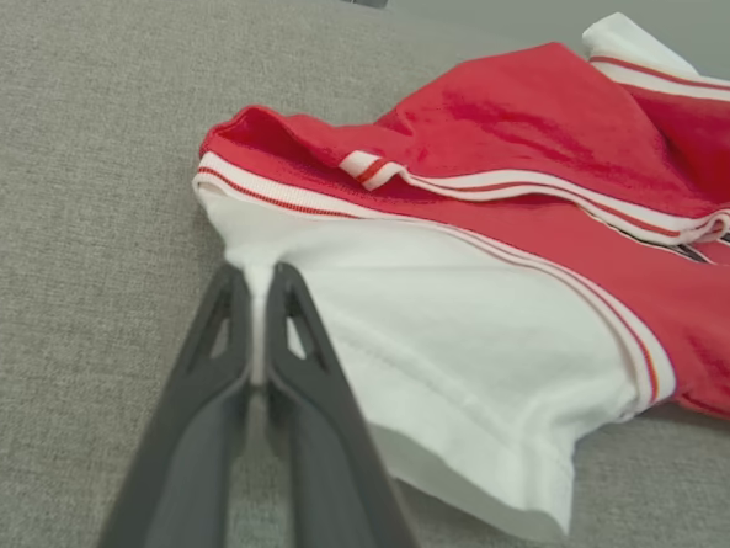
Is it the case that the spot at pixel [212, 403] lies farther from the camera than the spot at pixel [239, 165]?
No.
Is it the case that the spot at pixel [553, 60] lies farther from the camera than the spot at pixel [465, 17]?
No.
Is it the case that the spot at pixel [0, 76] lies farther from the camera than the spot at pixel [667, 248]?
No.
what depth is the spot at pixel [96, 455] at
0.143 meters.
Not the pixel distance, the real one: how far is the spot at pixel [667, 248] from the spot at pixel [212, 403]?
0.236 meters.
